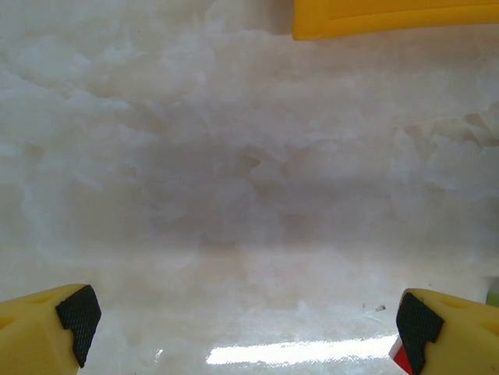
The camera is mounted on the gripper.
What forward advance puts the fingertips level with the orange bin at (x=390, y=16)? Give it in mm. The orange bin at (x=390, y=16): 97 mm.
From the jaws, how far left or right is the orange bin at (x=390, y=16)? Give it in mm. Best guess: 68 mm to the right.
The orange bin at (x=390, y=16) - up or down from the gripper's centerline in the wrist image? Head up to aim at the orange bin at (x=390, y=16).
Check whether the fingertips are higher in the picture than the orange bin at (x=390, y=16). No.
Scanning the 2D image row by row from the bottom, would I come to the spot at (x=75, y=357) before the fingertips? Yes.
